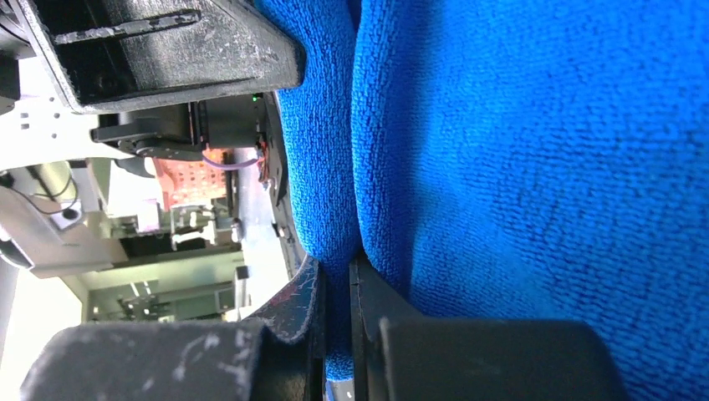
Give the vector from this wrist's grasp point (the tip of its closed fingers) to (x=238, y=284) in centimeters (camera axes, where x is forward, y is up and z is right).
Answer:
(64.8, -16.0, -25.3)

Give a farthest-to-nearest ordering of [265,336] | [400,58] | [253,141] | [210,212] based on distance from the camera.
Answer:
[210,212], [253,141], [400,58], [265,336]

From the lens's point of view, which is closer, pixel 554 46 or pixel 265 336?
pixel 265 336

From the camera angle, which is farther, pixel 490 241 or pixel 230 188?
pixel 230 188

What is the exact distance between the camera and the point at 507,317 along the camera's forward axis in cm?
8.4

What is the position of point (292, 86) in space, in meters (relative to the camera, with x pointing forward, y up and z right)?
(0.108, 0.035, -0.019)

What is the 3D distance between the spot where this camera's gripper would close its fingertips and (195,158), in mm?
287

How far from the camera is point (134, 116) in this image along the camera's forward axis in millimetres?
316

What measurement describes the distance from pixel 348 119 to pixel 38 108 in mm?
348

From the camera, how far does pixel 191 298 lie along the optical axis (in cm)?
398.1

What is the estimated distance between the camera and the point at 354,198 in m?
0.119

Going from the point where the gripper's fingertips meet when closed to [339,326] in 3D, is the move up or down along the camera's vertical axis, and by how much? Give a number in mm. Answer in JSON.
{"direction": "down", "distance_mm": 19}

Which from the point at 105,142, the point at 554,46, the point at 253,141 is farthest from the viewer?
the point at 253,141

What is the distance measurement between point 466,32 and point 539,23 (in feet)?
0.069

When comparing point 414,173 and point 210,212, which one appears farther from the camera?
point 210,212

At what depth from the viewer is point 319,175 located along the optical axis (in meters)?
0.116

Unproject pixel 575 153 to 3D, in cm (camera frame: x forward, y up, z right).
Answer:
(6.6, 0.9, 4.1)

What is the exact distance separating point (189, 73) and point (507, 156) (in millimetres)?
100

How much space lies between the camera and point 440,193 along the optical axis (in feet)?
0.336

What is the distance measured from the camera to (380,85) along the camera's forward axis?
0.332ft

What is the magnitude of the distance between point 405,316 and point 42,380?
6.2cm

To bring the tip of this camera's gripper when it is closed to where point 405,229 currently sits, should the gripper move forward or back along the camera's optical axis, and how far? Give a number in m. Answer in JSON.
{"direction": "back", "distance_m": 0.035}

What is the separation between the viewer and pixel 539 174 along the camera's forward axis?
0.073m

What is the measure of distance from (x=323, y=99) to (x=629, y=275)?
8.6 cm

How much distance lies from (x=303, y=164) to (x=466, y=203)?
0.172 ft

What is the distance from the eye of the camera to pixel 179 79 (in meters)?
0.119

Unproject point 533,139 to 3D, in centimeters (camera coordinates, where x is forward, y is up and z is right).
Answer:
(7.4, 1.3, 3.7)
